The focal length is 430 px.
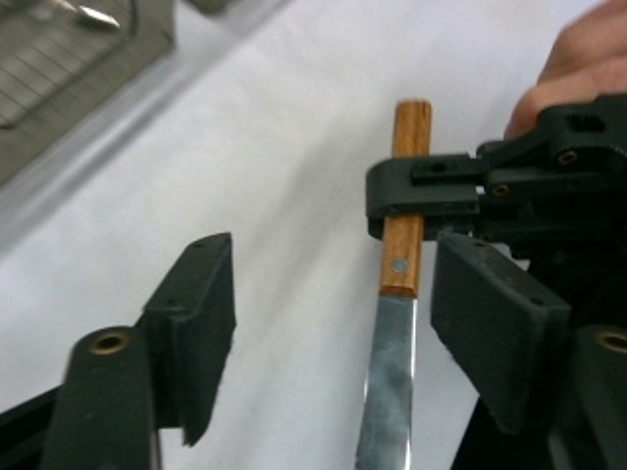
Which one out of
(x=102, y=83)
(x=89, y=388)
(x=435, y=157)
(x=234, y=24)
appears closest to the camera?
(x=89, y=388)

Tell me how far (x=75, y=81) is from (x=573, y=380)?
0.214m

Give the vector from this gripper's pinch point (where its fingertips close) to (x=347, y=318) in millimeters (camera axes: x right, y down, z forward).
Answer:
(11, 33, 96)

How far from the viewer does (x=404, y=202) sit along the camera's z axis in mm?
154

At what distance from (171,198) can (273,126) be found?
73 mm

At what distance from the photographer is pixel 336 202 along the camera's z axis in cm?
23.3

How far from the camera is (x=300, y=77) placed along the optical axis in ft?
0.861

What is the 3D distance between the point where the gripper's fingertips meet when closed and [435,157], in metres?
0.070

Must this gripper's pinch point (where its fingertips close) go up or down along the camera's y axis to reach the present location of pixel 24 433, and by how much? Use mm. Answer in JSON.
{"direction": "down", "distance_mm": 22}

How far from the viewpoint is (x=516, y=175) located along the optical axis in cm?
14.1

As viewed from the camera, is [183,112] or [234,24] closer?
[183,112]

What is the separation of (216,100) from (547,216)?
17.8cm

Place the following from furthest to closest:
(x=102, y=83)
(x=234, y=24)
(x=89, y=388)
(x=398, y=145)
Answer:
(x=234, y=24) > (x=102, y=83) > (x=398, y=145) > (x=89, y=388)

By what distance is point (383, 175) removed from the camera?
16.3 cm

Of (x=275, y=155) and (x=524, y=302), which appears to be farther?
(x=275, y=155)

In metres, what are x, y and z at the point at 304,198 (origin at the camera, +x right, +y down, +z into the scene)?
(-0.005, -0.020, 0.230)

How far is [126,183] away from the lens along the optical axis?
209 millimetres

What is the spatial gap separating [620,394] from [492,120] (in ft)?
0.861

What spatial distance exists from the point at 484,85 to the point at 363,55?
0.089 meters

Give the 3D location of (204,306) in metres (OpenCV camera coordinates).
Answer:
(-0.019, 0.013, 0.075)

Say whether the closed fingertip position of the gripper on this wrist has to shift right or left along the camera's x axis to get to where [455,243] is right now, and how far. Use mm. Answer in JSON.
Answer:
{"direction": "right", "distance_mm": 26}

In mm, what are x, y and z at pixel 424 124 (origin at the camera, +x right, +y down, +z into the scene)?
(48, -48, 185)

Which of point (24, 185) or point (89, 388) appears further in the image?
point (24, 185)

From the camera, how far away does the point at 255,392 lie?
18.6 centimetres

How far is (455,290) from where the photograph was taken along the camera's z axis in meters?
0.093

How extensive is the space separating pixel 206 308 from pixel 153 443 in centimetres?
2.9

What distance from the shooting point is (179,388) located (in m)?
0.069
